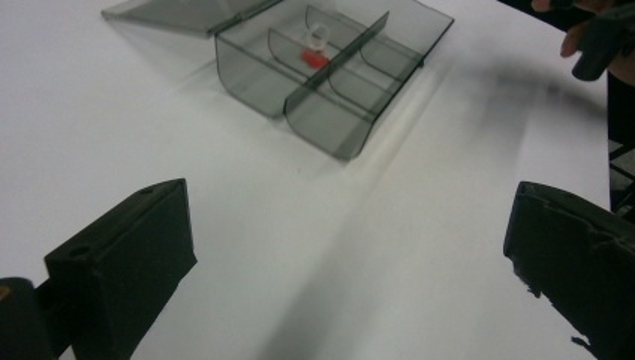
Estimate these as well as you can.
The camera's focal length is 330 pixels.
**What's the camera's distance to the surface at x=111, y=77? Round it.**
The depth at the surface at x=111, y=77 is 24 cm.

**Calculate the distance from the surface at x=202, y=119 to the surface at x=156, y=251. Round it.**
From the surface at x=202, y=119 to the surface at x=156, y=251 it is 17 cm.

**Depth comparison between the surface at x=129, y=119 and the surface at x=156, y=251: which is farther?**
Of the two, the surface at x=129, y=119 and the surface at x=156, y=251, the farther is the surface at x=129, y=119.

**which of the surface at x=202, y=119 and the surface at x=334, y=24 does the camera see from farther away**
Given the surface at x=202, y=119 and the surface at x=334, y=24, the farther one from the lens is the surface at x=334, y=24.

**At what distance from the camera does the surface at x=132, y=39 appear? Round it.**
The camera sees the surface at x=132, y=39 at a depth of 26 cm.

